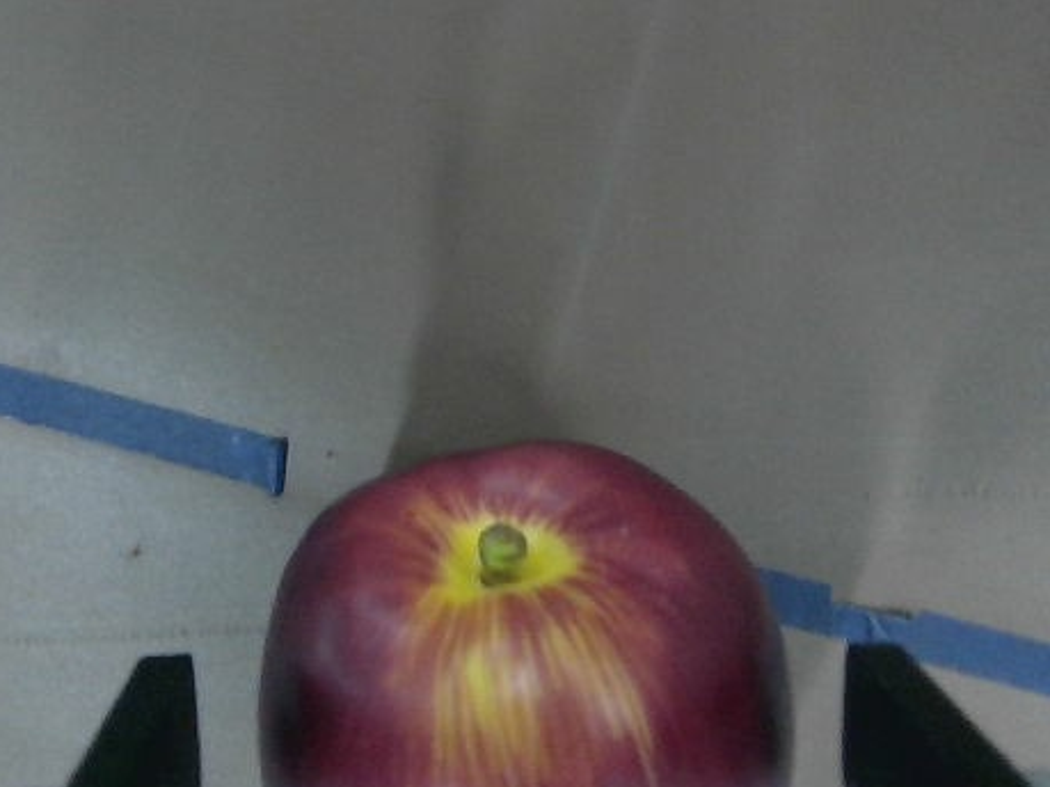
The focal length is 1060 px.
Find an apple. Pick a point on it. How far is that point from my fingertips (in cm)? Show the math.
Where the fingertips would meet: at (513, 673), depth ≈ 16.0 cm
Apple: at (525, 644), depth ≈ 12.8 cm
Ahead = object depth - fingertip depth = 12.8 - 16.0 = -3.2 cm
Right of the fingertips ≈ -0.1 cm
Down from the fingertips ≈ -1.5 cm
Straight-line distance = √(ahead² + right² + down²) = √((-3.2)² + (-0.1)² + (-1.5)²) = 3.5 cm
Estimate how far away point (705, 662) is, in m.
0.131
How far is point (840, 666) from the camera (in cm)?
19.2
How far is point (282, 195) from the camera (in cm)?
18.2
